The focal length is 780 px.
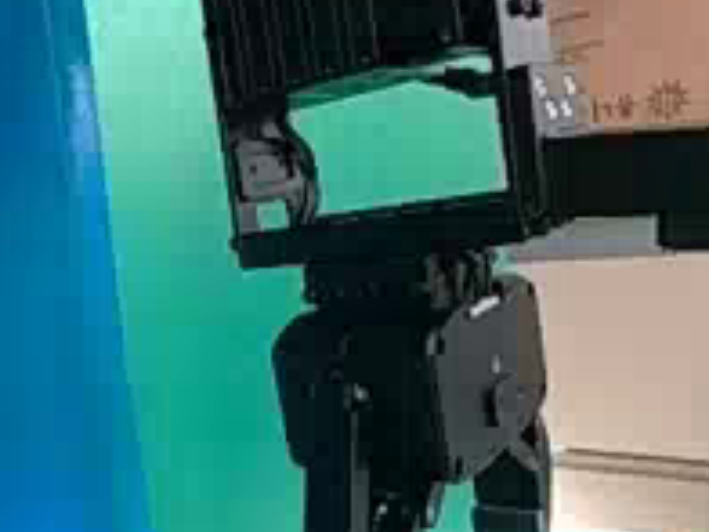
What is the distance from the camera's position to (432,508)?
0.23 meters

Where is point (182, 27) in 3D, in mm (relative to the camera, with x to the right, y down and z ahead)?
(-110, -151, 491)

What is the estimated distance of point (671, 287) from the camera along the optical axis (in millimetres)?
2331

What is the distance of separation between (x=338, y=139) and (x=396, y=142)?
0.11 m

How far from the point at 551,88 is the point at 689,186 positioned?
0.04 m

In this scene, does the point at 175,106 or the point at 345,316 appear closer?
the point at 345,316

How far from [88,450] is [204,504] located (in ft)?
0.67

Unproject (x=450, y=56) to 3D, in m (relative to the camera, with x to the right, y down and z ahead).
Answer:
(0.025, -0.056, 0.218)

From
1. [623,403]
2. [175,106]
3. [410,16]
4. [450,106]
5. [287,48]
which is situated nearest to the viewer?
[410,16]

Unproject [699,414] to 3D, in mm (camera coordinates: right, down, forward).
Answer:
(935, 412, 2270)

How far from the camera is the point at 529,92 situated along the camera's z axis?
0.668ft

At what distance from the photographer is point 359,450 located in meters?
0.21

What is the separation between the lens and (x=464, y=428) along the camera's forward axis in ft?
0.74

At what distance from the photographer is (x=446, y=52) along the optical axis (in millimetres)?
214

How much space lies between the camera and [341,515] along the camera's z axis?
0.21 metres

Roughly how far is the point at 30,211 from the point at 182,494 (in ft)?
0.78

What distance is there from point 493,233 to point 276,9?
9.0cm

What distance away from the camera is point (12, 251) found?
0.30 meters

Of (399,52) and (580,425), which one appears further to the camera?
(580,425)

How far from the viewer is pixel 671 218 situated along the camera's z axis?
19.2cm

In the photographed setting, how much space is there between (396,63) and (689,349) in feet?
7.48

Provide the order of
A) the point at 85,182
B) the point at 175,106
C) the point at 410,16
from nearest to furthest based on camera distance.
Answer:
the point at 410,16 → the point at 85,182 → the point at 175,106
